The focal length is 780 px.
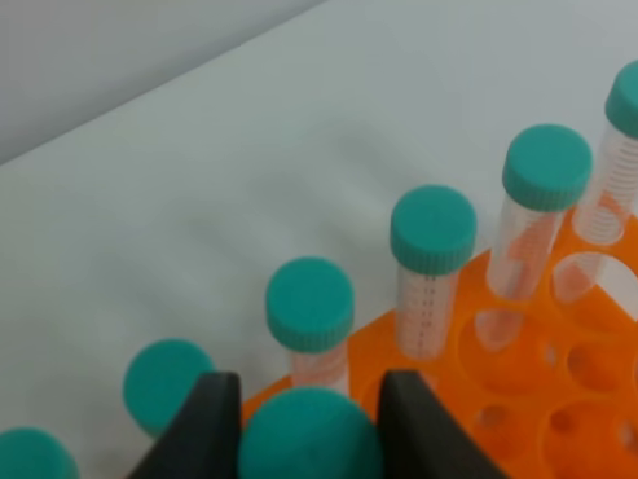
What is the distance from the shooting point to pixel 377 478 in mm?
104

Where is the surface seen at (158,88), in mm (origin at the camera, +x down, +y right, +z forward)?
(-79, -84, 407)

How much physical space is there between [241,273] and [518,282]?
0.132 m

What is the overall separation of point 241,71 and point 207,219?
93 mm

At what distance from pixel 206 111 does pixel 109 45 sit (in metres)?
0.057

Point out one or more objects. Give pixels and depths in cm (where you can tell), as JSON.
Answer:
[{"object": "rack", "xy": [605, 429]}, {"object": "test tube", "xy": [311, 473], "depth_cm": 10.3}]

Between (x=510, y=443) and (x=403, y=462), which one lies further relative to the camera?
(x=510, y=443)

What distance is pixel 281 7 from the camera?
0.434m

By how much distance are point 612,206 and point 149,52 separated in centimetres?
24.5

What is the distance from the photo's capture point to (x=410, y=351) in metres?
0.252

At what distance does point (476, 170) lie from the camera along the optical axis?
1.236 feet

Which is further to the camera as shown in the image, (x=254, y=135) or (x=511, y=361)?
(x=254, y=135)

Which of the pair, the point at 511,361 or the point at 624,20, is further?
the point at 624,20

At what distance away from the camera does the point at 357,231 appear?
1.178ft

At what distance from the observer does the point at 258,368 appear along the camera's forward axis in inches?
12.67

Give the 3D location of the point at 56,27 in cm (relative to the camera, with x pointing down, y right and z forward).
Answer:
(-9.7, -12.1, 35.9)

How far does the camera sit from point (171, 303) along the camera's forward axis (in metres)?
0.338

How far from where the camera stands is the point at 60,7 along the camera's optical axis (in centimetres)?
35.3
